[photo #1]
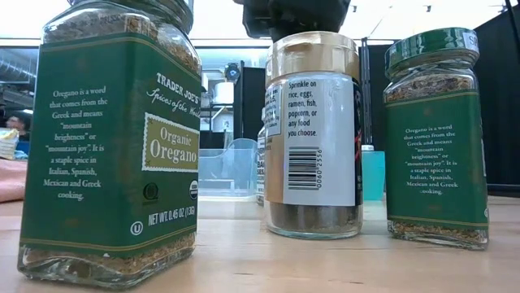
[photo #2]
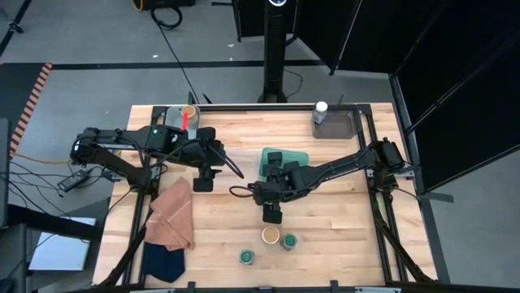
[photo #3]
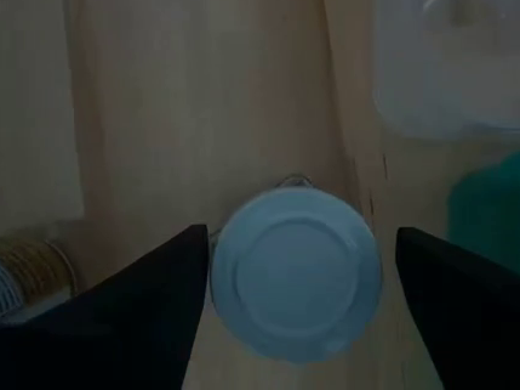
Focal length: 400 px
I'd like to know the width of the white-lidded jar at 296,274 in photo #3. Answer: 0.042 meters
